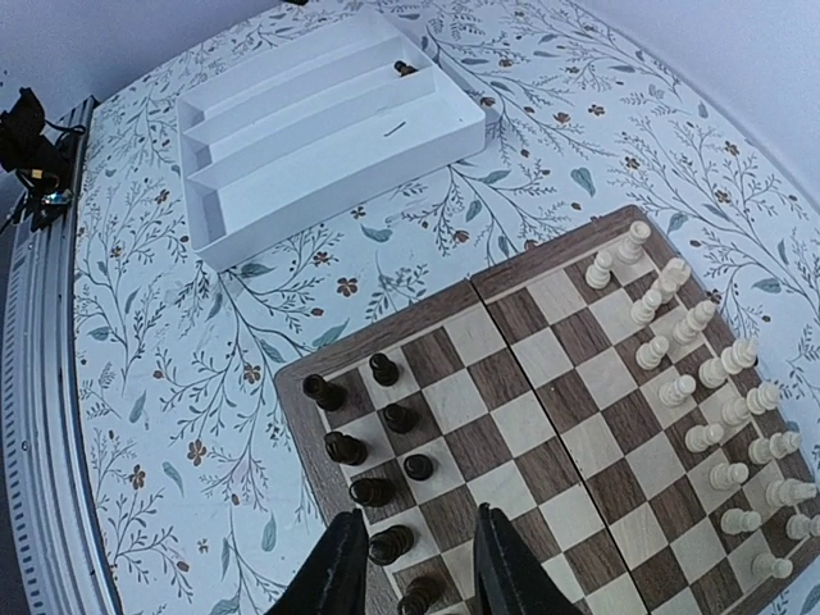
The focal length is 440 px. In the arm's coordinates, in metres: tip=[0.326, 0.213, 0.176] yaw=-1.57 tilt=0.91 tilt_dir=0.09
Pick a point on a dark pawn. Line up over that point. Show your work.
Dark pawn: at (391, 543)
Spot straight below the gripper: (449, 514)
Error right in the picture ≈ -0.025 m
Error up in the picture ≈ -0.012 m
Picture right, in the arm's axes = (cos(yaw), sin(yaw)) = (cos(-1.57), sin(-1.57)) = (0.001, -1.000)
Picture up, in the arm's axes = (-sin(yaw), cos(yaw)) = (1.000, 0.001)
Move = error right * picture right + error up * picture up = -0.025 * (0.001, -1.000) + (-0.012) * (1.000, 0.001) = (-0.012, 0.025) m
New position = tip + move = (0.326, 0.213) + (-0.012, 0.025) = (0.314, 0.238) m
Distance to move = sqrt((-0.012)^2 + 0.025^2) = 0.028 m
Already lined up (within 0.02 m)? 0.028 >= 0.02, so no
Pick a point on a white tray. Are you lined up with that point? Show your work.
White tray: at (314, 127)
Spot straight below the gripper: (449, 514)
Error right in the picture ≈ -0.109 m
Error up in the picture ≈ 0.327 m
Picture right, in the arm's axes = (cos(yaw), sin(yaw)) = (cos(-1.57), sin(-1.57)) = (0.001, -1.000)
Picture up, in the arm's axes = (-sin(yaw), cos(yaw)) = (1.000, 0.001)
Move = error right * picture right + error up * picture up = -0.109 * (0.001, -1.000) + 0.327 * (1.000, 0.001) = (0.327, 0.109) m
New position = tip + move = (0.326, 0.213) + (0.327, 0.109) = (0.653, 0.322) m
Distance to move = sqrt(0.327^2 + 0.109^2) = 0.345 m
Lined up (within 0.02 m)? 0.345 >= 0.02, so no
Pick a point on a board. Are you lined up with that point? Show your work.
Board: at (545, 426)
Spot straight below the gripper: (449, 514)
Error right in the picture ≈ 0.056 m
Error up in the picture ≈ 0.047 m
Picture right, in the arm's axes = (cos(yaw), sin(yaw)) = (cos(-1.57), sin(-1.57)) = (0.001, -1.000)
Picture up, in the arm's axes = (-sin(yaw), cos(yaw)) = (1.000, 0.001)
Move = error right * picture right + error up * picture up = 0.056 * (0.001, -1.000) + 0.047 * (1.000, 0.001) = (0.047, -0.056) m
New position = tip + move = (0.326, 0.213) + (0.047, -0.056) = (0.373, 0.157) m
Distance to move = sqrt(0.047^2 + (-0.056)^2) = 0.073 m
Lined up (within 0.02 m)? 0.073 >= 0.02, so no
